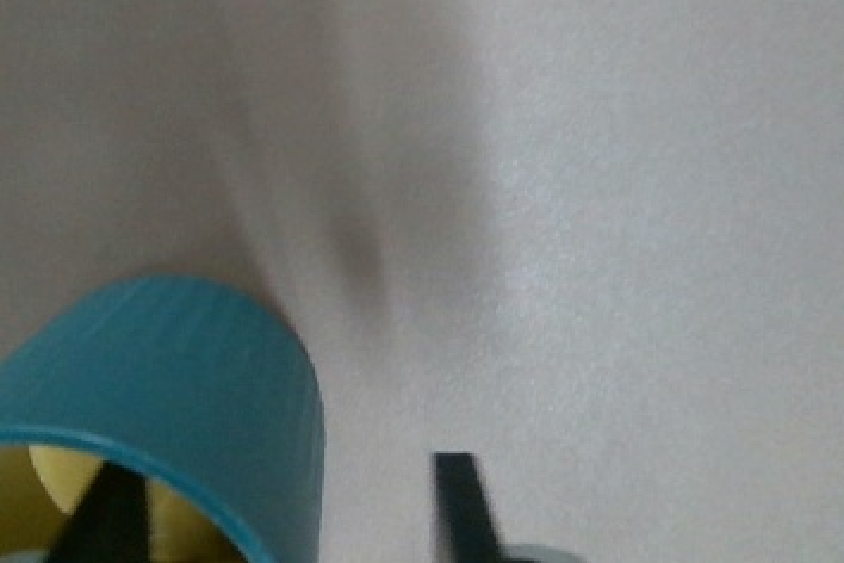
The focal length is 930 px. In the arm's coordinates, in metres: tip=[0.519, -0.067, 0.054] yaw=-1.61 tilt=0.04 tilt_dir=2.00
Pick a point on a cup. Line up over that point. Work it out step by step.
Cup: at (189, 390)
Where the gripper would land: (288, 501)
Offset right in the image: about -0.015 m
Offset up in the image: about 0.024 m
Image right, in the arm's axes = (cos(yaw), sin(yaw)) = (cos(-1.61), sin(-1.61)) = (-0.039, -0.999)
Image up, in the arm's axes = (-sin(yaw), cos(yaw)) = (0.999, -0.039)
Move = offset right * image right + offset up * image up = -0.015 * (-0.039, -0.999) + 0.024 * (0.999, -0.039) = (0.025, 0.014) m
Goal = tip + move = (0.519, -0.067) + (0.025, 0.014) = (0.544, -0.053) m
Length of the move = sqrt(0.025^2 + 0.014^2) = 0.029 m
Lined up before moving (within 0.02 m)? 0.029 >= 0.02, so no
